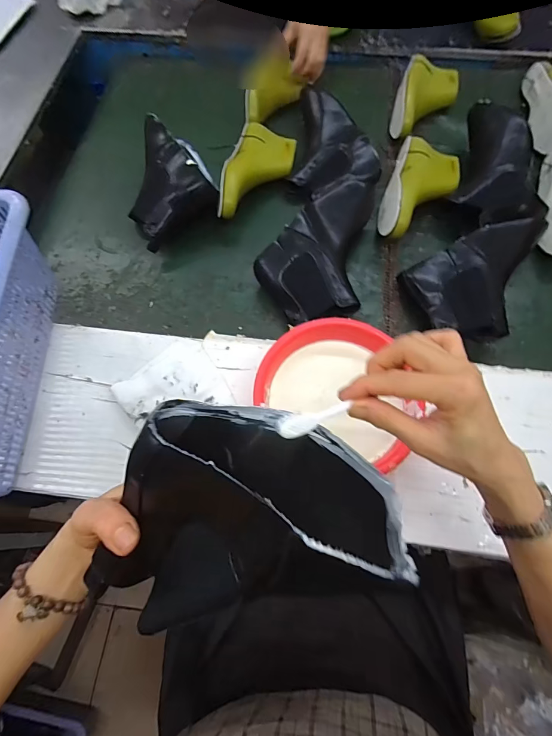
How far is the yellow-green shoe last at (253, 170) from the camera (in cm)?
66.2
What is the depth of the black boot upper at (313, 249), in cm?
58.3
